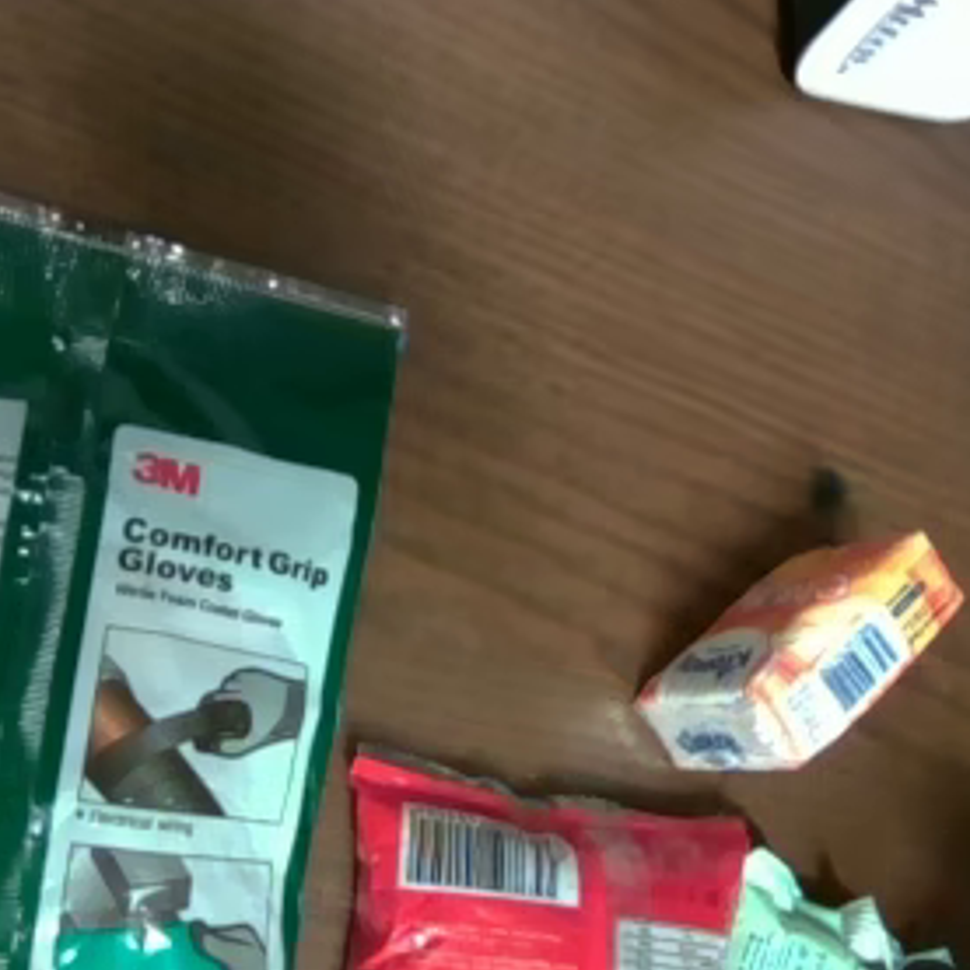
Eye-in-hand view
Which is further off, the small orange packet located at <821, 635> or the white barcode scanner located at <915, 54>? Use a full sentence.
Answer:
Of the small orange packet located at <821, 635> and the white barcode scanner located at <915, 54>, the one sitting further away is the white barcode scanner.
